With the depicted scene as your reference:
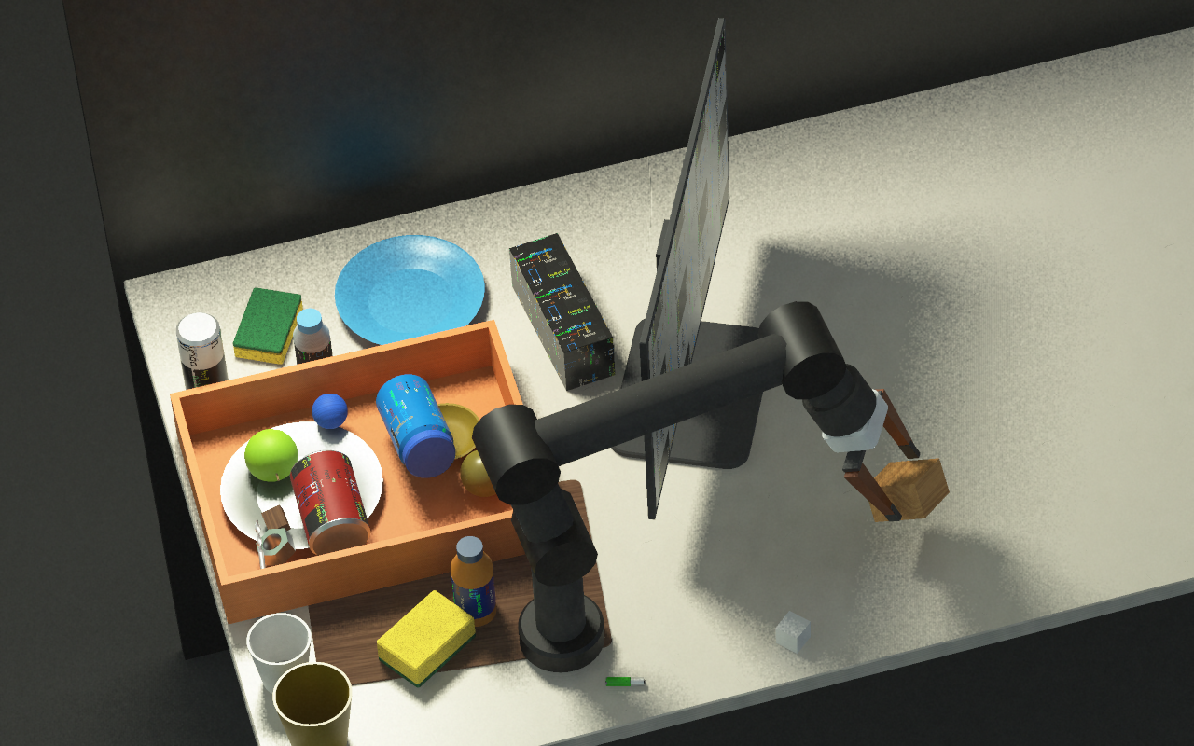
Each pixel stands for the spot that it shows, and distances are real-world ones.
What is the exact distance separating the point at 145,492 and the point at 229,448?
39.60 inches

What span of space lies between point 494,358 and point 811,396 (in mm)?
527

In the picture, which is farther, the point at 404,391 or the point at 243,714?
the point at 243,714

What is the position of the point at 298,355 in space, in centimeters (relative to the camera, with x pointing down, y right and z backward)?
(-2.1, -36.2, -541.7)

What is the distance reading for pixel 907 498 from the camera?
5.15 metres

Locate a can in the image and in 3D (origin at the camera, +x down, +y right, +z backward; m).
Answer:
(201, 351), at (-0.026, -0.471, -5.326)

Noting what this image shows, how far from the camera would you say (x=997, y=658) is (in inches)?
240.64

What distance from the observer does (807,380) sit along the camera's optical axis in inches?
196.58

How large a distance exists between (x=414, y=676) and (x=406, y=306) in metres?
0.58

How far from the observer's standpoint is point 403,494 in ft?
17.45

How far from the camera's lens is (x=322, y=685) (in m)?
5.08

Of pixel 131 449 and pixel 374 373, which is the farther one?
pixel 131 449

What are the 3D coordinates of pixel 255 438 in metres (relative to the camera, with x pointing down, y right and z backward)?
(0.078, -0.405, -5.304)

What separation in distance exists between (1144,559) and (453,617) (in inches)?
31.81

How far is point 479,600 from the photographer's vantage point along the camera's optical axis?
16.920ft

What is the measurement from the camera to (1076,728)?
6032mm

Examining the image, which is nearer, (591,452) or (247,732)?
(591,452)

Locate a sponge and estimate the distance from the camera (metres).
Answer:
[425,639], 5.139 metres

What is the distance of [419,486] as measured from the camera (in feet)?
17.48
